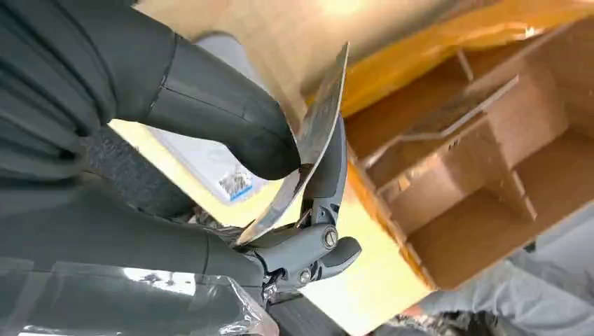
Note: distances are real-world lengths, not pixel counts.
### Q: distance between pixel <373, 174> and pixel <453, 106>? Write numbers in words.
seven centimetres

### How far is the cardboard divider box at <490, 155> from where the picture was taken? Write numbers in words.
twenty-four centimetres

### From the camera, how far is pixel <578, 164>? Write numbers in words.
twenty-six centimetres

